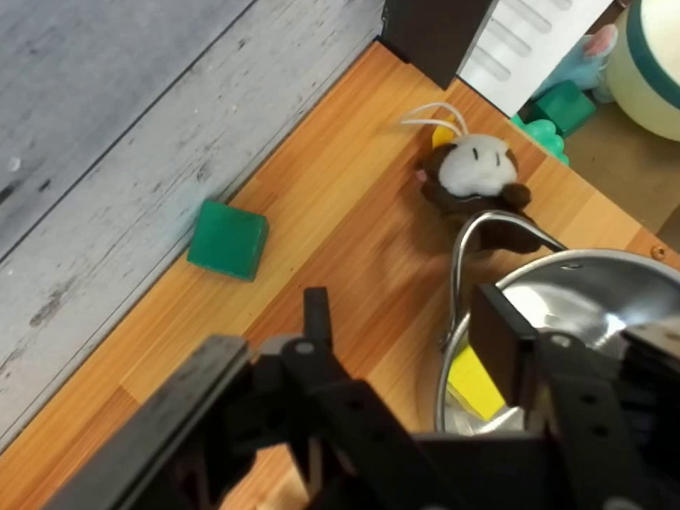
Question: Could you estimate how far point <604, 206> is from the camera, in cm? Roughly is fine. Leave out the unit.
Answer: 30

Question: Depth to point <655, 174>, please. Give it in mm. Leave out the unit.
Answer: 412

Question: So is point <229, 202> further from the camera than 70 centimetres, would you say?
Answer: no

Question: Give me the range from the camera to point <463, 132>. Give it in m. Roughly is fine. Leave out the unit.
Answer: 0.31

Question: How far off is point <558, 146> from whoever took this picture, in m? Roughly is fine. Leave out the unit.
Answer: 0.38

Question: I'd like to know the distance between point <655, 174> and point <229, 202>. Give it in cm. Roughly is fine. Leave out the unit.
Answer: 33

